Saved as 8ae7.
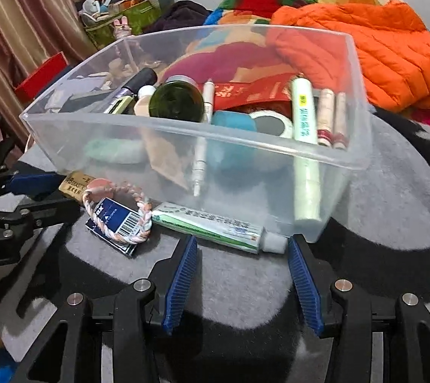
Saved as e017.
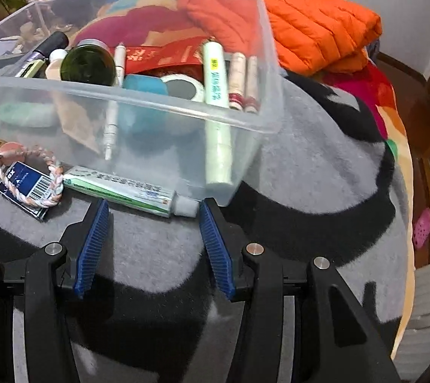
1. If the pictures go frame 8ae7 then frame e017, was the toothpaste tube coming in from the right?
yes
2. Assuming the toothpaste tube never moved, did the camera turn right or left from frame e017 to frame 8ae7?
left
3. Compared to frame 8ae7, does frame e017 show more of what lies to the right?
yes
